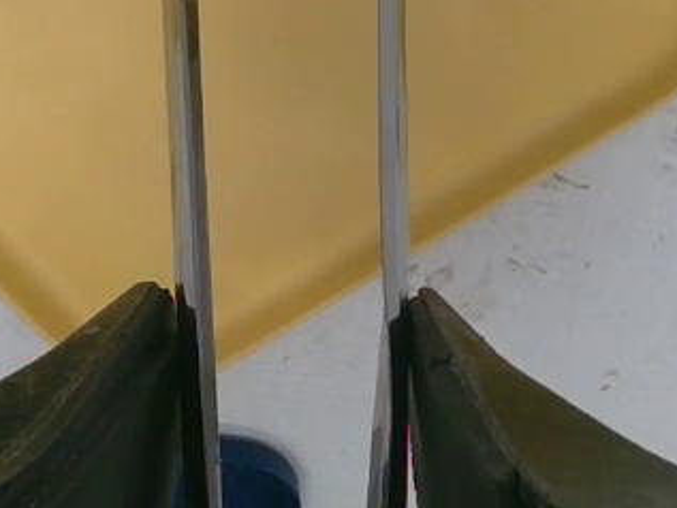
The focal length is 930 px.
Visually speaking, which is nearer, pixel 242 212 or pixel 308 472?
pixel 242 212

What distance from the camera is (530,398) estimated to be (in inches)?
3.78

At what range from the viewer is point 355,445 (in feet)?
1.07

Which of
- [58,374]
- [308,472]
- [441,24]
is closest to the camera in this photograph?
[58,374]

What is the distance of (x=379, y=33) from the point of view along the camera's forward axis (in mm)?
248

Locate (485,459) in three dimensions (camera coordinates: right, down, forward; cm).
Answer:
(1.3, 1.8, 8.2)

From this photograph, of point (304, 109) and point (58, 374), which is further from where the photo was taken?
point (304, 109)

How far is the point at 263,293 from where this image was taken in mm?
288

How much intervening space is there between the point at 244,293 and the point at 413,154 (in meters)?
0.07

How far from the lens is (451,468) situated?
0.304 ft

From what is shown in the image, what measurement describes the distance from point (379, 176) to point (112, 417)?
176 mm

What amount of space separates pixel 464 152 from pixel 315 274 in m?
0.06

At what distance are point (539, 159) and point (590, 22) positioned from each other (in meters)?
0.04

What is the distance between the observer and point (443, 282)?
0.964ft

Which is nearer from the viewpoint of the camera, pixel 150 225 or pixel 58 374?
pixel 58 374

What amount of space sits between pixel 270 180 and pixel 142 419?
0.16 meters

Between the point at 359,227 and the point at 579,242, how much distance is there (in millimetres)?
70

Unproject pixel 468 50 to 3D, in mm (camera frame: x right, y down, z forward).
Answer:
(36, -56, 253)

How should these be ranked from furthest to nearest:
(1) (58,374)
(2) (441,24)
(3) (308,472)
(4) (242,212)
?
(3) (308,472) → (4) (242,212) → (2) (441,24) → (1) (58,374)

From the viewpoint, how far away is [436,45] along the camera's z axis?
25.1 centimetres

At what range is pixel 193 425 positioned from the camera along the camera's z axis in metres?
0.15

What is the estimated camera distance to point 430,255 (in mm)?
289

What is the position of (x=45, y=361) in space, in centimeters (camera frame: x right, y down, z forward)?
(-3.4, 1.2, 10.7)
